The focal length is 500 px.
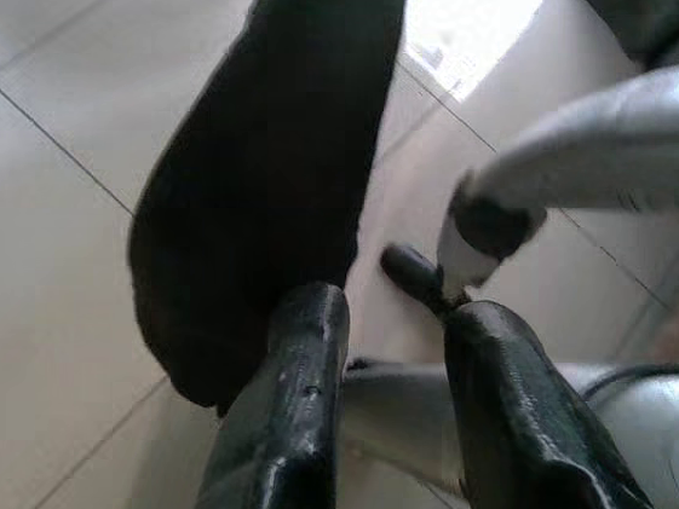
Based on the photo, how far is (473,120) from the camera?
0.946 metres

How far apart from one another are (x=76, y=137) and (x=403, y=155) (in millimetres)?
557

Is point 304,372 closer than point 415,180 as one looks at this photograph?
Yes

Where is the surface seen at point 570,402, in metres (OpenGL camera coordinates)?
(0.033, -0.021, -0.069)

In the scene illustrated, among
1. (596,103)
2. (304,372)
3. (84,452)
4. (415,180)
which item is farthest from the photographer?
(415,180)

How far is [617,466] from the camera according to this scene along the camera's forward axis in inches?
2.44

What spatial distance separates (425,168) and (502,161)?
47.5cm

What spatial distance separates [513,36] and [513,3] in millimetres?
82

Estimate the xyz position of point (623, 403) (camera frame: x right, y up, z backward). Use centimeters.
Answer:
(13.5, -7.1, -23.2)

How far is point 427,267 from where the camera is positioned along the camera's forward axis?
0.802 meters

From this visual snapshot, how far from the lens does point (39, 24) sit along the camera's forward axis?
2.858ft

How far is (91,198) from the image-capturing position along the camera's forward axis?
80.1 centimetres

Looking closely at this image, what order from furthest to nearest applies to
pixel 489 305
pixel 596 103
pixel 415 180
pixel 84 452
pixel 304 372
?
pixel 415 180
pixel 84 452
pixel 596 103
pixel 489 305
pixel 304 372

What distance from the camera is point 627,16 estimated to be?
1.014 meters

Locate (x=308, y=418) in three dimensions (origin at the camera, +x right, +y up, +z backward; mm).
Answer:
(-4, -21, -63)

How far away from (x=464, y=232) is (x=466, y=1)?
71.0cm

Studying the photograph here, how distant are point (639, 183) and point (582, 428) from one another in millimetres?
328

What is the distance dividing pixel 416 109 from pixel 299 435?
3.085ft

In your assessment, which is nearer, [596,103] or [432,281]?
[596,103]

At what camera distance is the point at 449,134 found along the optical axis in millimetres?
936

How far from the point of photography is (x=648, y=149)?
0.316m

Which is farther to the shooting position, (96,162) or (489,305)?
(96,162)

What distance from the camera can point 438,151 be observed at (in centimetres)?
92.5
